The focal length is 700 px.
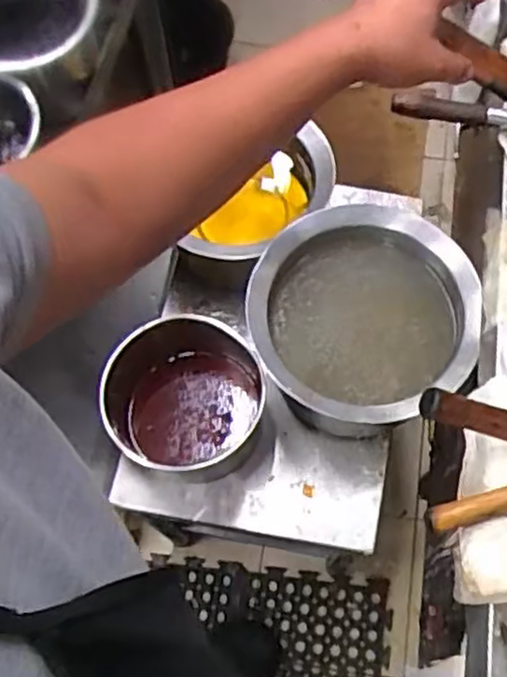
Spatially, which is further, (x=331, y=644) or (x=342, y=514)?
(x=331, y=644)

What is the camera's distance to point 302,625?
54.35 inches

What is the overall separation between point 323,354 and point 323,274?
4.23 inches

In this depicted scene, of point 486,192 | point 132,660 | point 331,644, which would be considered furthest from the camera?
point 331,644

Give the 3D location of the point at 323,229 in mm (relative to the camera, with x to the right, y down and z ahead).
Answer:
(91, -141, 904)

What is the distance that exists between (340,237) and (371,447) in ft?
0.95

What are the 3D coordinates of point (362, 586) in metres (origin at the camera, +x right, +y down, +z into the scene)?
(0.218, 0.493, 1.382)

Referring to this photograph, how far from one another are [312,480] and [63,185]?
2.102 ft

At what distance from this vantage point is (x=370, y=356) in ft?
2.91

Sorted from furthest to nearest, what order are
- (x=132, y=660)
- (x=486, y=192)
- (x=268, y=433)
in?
1. (x=486, y=192)
2. (x=268, y=433)
3. (x=132, y=660)

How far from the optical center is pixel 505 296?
73.0cm

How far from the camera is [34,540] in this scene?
0.30 m

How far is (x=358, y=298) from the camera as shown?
913 mm

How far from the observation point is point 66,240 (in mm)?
410

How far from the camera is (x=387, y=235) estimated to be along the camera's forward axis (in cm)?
89.9

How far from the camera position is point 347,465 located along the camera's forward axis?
0.96 m

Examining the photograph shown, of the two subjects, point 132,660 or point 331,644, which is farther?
point 331,644

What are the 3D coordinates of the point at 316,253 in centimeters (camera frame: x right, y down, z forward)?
(8.4, -11.1, 91.4)

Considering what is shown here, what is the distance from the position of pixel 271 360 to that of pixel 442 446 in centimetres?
36.6

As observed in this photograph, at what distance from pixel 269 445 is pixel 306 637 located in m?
0.59

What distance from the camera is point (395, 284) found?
90.6 cm

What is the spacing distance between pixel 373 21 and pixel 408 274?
0.43m

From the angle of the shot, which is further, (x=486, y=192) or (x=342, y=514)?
(x=486, y=192)
